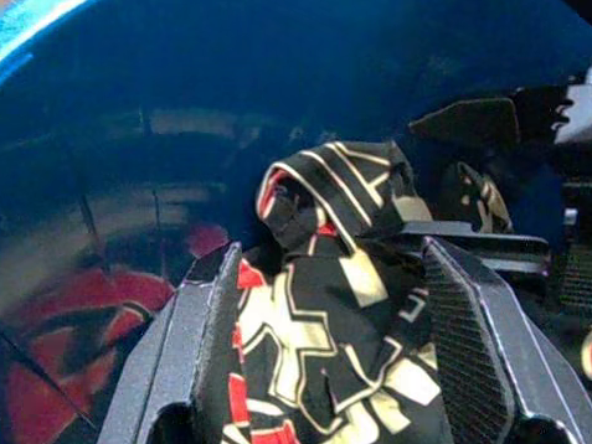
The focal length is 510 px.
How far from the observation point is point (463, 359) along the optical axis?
0.293 ft

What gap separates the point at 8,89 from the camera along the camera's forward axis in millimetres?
124

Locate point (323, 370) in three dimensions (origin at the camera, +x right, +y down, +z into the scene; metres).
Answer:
(0.012, 0.069, 0.242)

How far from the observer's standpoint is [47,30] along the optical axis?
130 mm

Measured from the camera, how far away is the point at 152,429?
2.55 inches

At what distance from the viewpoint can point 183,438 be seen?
0.07 meters

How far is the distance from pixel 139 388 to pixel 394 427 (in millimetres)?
174

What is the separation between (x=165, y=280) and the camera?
254 mm

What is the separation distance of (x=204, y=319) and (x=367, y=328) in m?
0.18

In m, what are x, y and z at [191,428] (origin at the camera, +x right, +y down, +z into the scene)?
(-0.014, 0.028, 0.069)

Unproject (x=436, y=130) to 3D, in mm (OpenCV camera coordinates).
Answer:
(72, -47, 265)

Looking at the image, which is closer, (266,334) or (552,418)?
(552,418)

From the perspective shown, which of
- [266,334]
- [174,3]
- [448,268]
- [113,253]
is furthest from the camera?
[266,334]

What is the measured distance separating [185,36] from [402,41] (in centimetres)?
10.7

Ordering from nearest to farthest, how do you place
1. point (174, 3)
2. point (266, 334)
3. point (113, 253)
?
point (174, 3)
point (113, 253)
point (266, 334)

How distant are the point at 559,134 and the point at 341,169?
11.2 centimetres

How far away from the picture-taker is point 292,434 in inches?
8.97

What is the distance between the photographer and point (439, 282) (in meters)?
0.10

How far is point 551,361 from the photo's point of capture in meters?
0.08

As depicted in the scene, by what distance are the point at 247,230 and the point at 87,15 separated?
0.533ft

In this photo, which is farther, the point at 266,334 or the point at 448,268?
the point at 266,334

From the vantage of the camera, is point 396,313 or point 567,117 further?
point 396,313

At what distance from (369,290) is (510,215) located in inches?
3.90
